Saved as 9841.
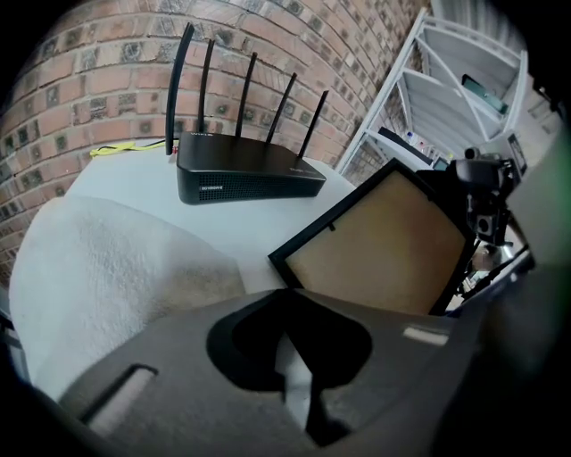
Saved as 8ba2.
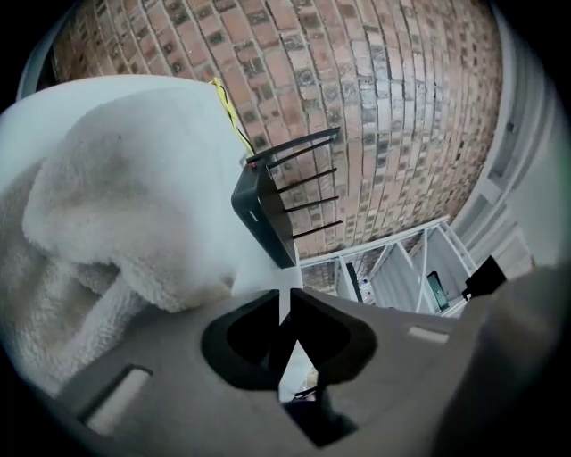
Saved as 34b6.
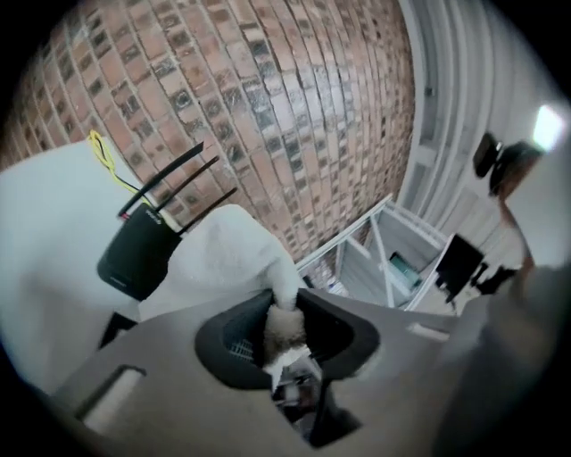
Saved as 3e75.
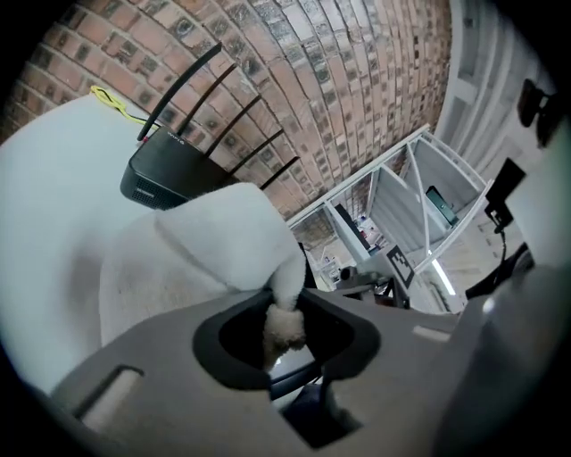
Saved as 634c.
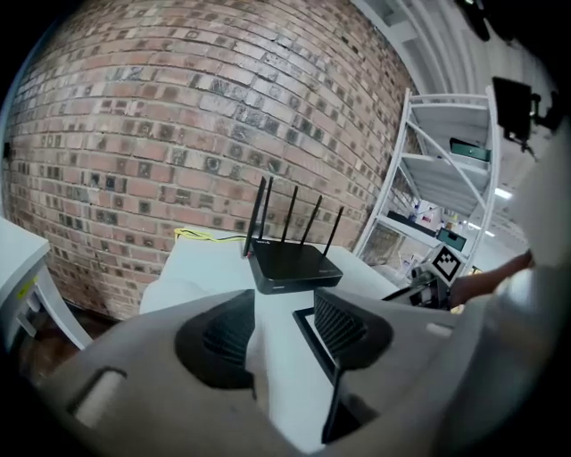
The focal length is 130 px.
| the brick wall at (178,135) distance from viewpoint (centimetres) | 29 |
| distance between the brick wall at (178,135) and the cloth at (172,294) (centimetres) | 42 |
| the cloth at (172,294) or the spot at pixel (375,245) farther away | spot at pixel (375,245) |
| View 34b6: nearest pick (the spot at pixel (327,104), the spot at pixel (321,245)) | spot at pixel (327,104) |
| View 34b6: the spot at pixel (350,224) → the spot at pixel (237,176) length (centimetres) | 85 |
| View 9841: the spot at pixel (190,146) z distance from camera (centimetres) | 14 |
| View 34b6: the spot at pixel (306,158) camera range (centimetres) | 47 |
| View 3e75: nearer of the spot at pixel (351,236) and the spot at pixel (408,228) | spot at pixel (351,236) |
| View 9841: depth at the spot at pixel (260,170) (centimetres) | 17 |
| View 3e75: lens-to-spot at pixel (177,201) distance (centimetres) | 15 |
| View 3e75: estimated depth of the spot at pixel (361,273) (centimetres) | 16 |
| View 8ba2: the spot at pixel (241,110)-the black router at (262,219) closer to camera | black router at (262,219) |
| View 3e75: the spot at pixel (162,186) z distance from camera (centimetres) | 13 |
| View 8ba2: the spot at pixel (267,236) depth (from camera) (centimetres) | 25 |
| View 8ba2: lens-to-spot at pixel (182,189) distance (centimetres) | 11 |
